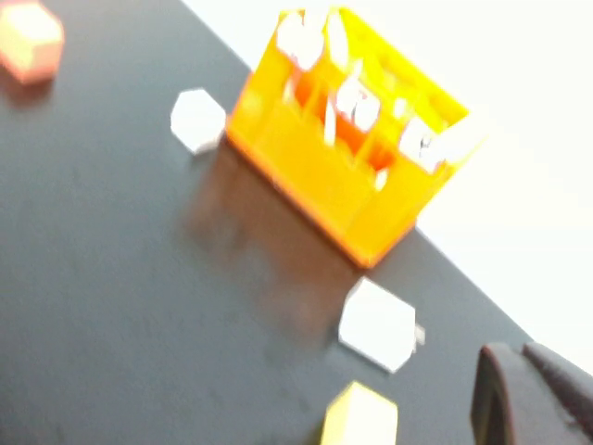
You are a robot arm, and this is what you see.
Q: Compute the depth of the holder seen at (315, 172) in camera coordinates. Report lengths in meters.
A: Around 0.531 meters
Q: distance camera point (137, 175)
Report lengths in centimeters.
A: Around 46.7 centimeters
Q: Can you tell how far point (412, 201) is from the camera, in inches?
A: Around 19.5 inches
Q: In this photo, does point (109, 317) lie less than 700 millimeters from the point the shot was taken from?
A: Yes
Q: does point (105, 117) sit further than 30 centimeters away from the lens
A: Yes
